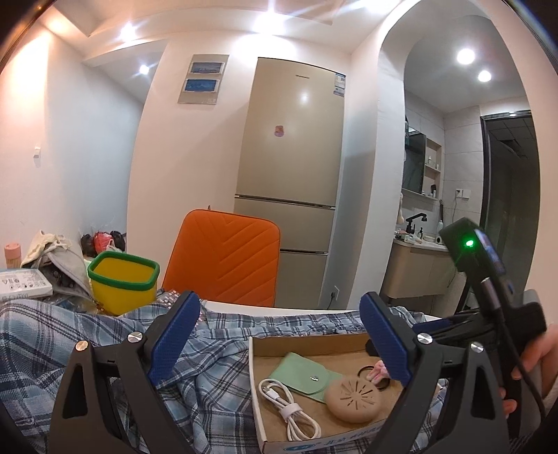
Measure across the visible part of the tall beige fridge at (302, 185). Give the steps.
Actual size ≈ 51.2 cm
Endpoints: (238, 177), (337, 190)
Size in pixels = sqrt((337 - 238)^2 + (190 - 177)^2) = 100 px
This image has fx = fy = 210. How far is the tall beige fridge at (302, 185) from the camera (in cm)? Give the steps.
Depth = focal length * actual size / size in pixels = 210 * 51.2 / 100 = 107.5 cm
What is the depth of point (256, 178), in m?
1.023
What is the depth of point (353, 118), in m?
1.453
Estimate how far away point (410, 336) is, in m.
0.069
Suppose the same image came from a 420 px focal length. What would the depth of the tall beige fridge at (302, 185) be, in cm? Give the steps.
Depth = focal length * actual size / size in pixels = 420 * 51.2 / 100 = 215.0 cm
